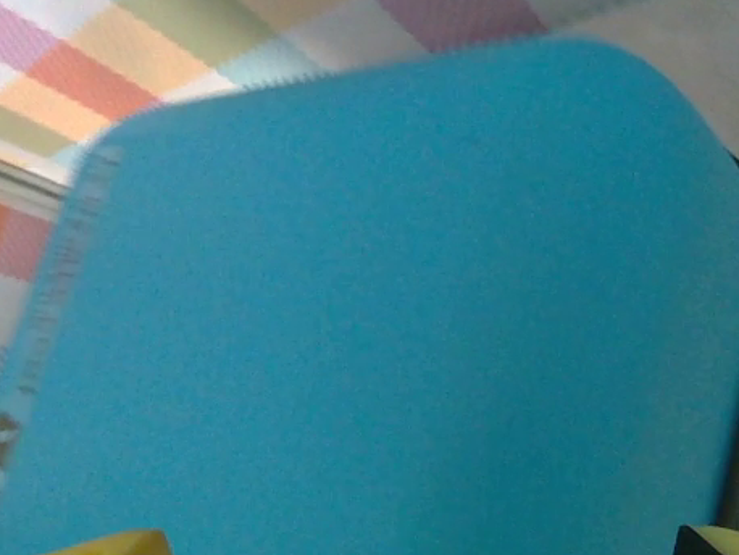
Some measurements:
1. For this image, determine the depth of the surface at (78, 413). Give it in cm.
23
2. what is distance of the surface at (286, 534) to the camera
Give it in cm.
16
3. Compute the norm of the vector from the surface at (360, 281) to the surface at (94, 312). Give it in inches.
5
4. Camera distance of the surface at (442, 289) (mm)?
153
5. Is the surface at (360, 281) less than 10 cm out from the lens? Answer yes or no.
no
